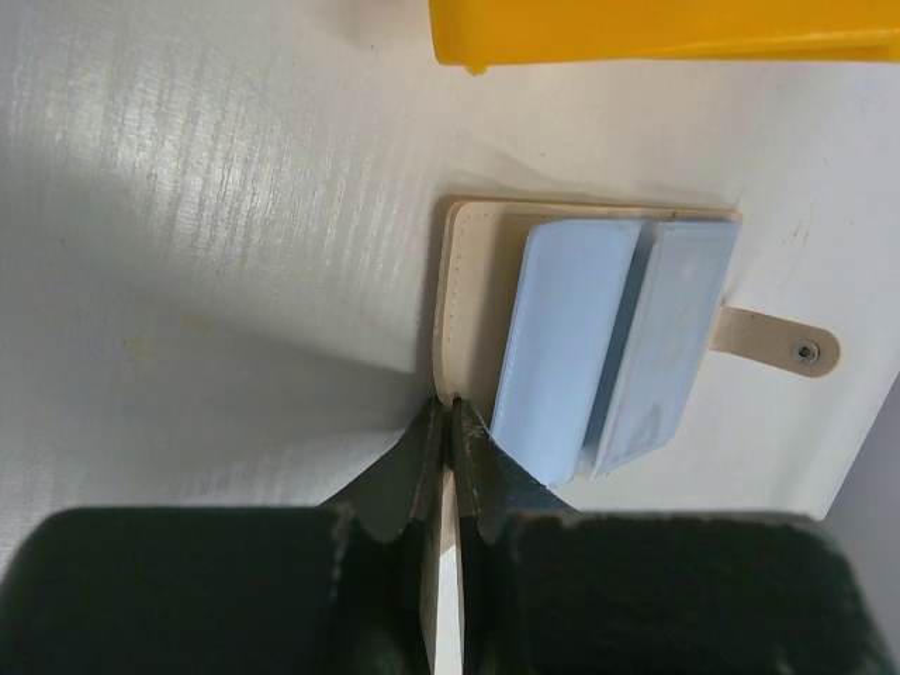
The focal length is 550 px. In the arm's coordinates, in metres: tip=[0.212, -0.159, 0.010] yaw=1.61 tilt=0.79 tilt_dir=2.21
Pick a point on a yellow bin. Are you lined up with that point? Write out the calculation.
Yellow bin: pixel (480, 34)
Spot straight below the gripper: (444, 407)
Error right in the picture ≈ -0.019 m (measured in the arm's xy plane; from this camera angle, the point appears right of the landing spot)
Error up in the picture ≈ 0.087 m
Picture right, in the arm's axes = (cos(yaw), sin(yaw)) = (cos(1.61), sin(1.61)) = (-0.039, 0.999)
Picture up, in the arm's axes = (-sin(yaw), cos(yaw)) = (-0.999, -0.039)
Move = error right × picture right + error up × picture up = -0.019 × (-0.039, 0.999) + 0.087 × (-0.999, -0.039) = (-0.086, -0.022) m
Target = tip + move = (0.212, -0.159) + (-0.086, -0.022) = (0.126, -0.181) m
Length of the move = √((-0.086)² + (-0.022)²) = 0.089 m
Lined up (within 0.02 m)? 0.089 ≥ 0.02, so no
